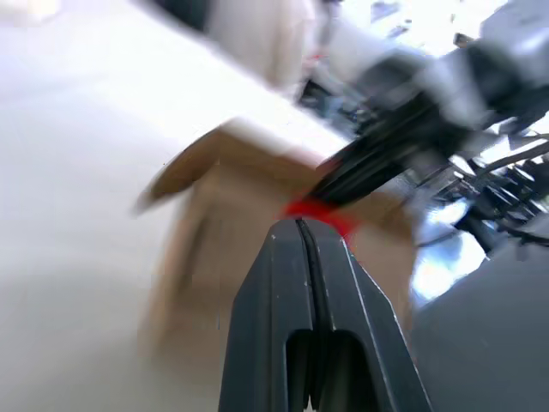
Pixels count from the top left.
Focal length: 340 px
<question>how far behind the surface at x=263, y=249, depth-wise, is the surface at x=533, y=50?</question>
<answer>0.088 m</answer>
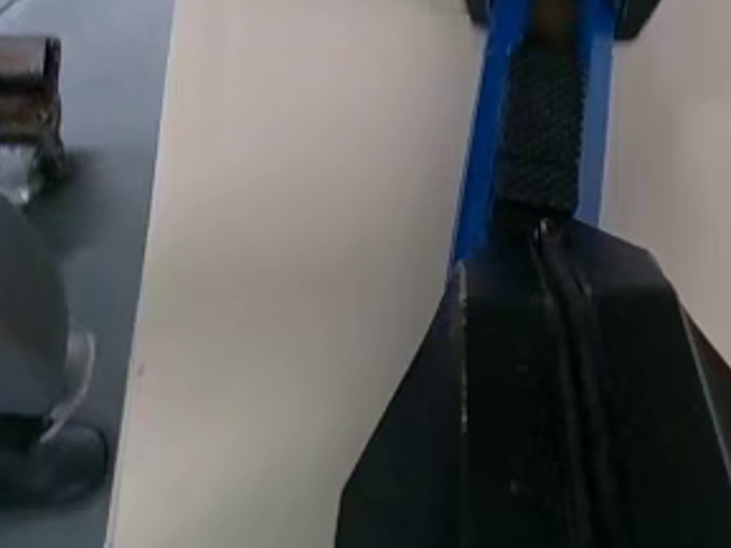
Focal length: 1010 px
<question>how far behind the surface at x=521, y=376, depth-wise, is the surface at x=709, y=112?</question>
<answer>0.047 m</answer>
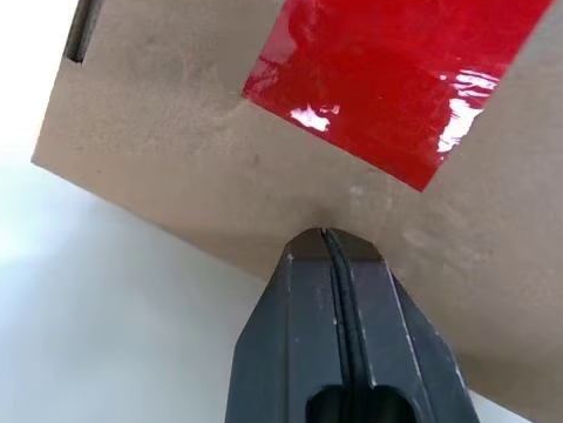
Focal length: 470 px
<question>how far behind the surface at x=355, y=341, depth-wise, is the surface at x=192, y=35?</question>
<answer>0.026 m</answer>
